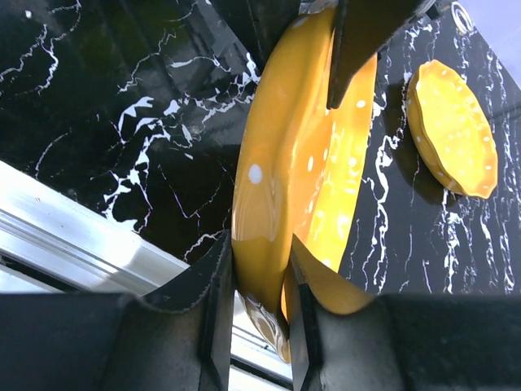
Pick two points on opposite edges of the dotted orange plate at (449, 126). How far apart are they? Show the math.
Real size ≈ 18.7 cm
Edges: (421, 67), (482, 197)
Size in the image = sqrt((482 - 421)^2 + (197 - 67)^2) = 144 px
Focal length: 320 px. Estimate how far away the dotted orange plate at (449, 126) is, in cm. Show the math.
Distance from the camera = focal length * real size / size in the image = 320 * 18.7 / 144 = 41.6 cm
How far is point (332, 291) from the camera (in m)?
0.08
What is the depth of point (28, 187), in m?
0.16
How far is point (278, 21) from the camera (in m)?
0.11
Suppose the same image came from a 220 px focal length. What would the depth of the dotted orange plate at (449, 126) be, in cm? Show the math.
Distance from the camera = focal length * real size / size in the image = 220 * 18.7 / 144 = 28.6 cm
